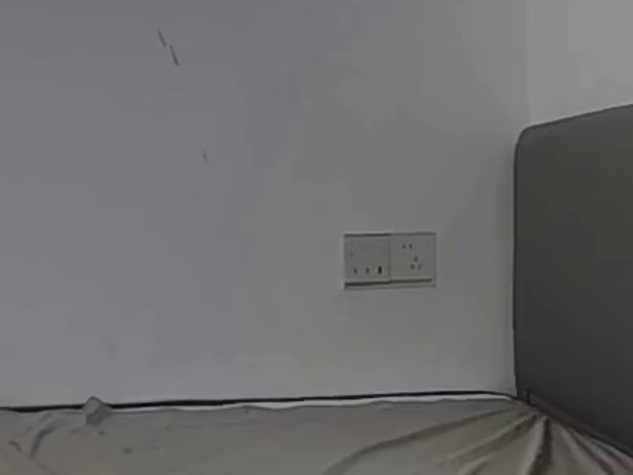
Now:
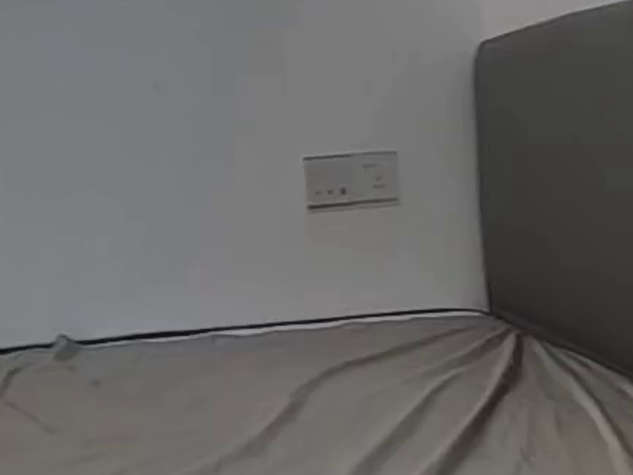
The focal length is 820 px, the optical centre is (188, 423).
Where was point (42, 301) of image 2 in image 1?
[75, 363]
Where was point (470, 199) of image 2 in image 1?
[504, 284]
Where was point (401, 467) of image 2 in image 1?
out of view
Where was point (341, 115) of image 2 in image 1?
[382, 195]
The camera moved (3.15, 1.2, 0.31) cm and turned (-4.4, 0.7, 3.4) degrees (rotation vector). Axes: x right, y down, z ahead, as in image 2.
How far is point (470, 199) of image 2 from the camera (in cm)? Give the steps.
Same point in image 1: (504, 284)
Lens distortion: too large to triangulate
Depth by eye ≈ 146.4 cm
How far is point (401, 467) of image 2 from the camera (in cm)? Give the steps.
Same point in image 1: out of view, so can't triangulate
Depth by eye ≈ 83.1 cm
